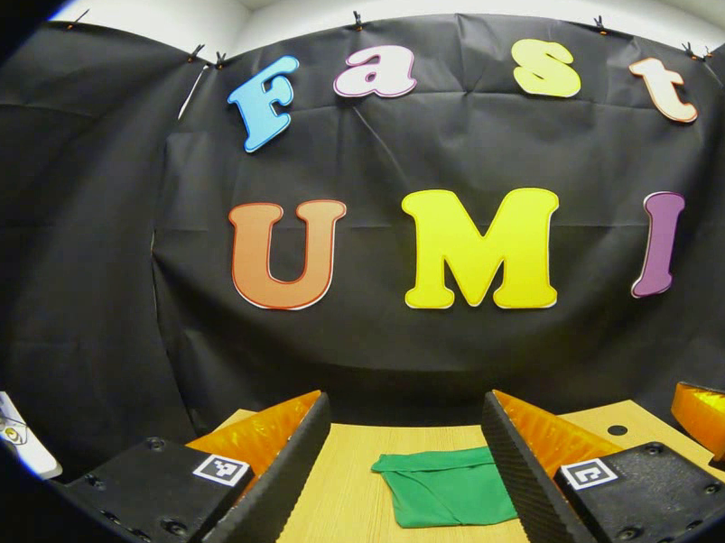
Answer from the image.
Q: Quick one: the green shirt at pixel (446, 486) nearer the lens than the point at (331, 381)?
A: yes
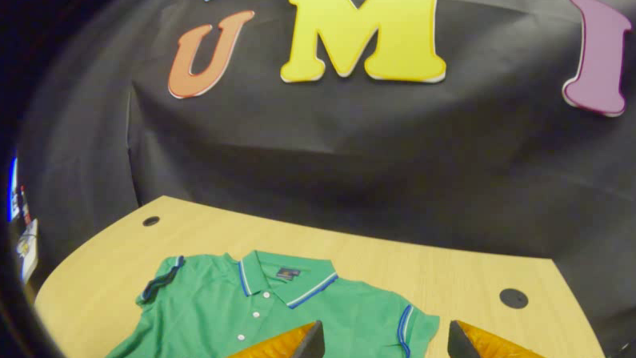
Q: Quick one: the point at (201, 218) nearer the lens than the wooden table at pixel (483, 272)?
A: no
